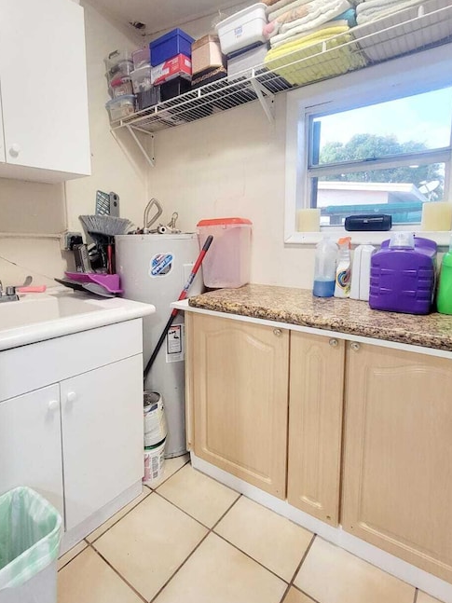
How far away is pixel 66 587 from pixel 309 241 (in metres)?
1.62

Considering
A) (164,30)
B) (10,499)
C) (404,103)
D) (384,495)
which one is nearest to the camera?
(10,499)

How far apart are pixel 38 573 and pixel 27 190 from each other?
1457mm

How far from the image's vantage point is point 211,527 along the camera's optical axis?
137 centimetres

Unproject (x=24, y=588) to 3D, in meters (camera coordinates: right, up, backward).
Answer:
(-0.50, -0.69, -0.83)

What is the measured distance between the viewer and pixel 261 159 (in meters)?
1.67

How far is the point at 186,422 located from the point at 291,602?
2.47 feet

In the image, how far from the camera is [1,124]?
1052 mm

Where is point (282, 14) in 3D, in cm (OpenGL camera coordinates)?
(23, 115, -119)

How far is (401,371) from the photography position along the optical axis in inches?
41.8

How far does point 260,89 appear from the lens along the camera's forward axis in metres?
1.42

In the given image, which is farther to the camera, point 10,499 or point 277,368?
point 277,368

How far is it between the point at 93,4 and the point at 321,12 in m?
1.29

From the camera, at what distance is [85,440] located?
1.19 m

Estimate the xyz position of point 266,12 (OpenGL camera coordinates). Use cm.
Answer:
(17, 121, -124)

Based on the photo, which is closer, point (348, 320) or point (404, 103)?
point (348, 320)

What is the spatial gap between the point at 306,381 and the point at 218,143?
135cm

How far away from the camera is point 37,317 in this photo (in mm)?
1399

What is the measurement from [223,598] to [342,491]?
52 centimetres

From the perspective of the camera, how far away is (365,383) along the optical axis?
3.69ft

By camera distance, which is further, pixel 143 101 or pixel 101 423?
pixel 143 101

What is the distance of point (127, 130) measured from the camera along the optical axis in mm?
1871

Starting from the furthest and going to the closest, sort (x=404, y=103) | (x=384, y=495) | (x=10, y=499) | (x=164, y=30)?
1. (x=164, y=30)
2. (x=404, y=103)
3. (x=384, y=495)
4. (x=10, y=499)
